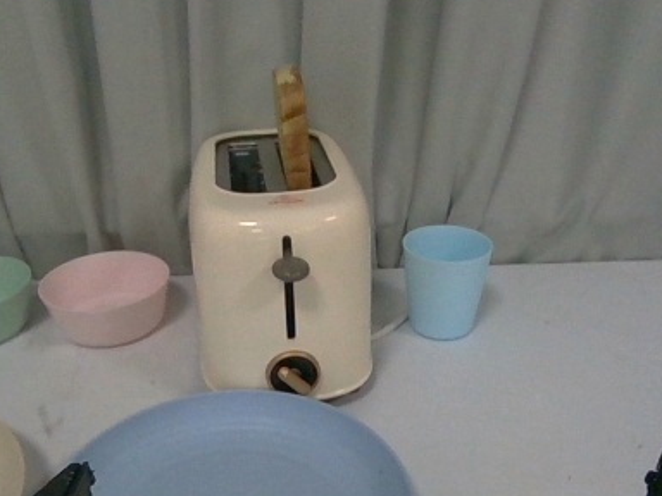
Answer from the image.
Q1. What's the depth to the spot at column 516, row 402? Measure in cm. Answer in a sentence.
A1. The spot at column 516, row 402 has a depth from the camera of 53.2cm.

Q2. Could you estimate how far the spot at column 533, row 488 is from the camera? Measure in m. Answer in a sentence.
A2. Measured from the camera, the spot at column 533, row 488 is 0.446m away.

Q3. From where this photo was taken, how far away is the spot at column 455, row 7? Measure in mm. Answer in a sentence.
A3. The distance from the camera to the spot at column 455, row 7 is 594mm.

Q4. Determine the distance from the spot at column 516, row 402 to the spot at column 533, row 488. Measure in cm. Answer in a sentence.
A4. The spot at column 516, row 402 and the spot at column 533, row 488 sit about 9.5cm from each other.

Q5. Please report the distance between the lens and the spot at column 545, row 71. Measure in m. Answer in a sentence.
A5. The distance between the lens and the spot at column 545, row 71 is 0.642m.

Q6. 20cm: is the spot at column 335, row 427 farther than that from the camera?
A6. Yep

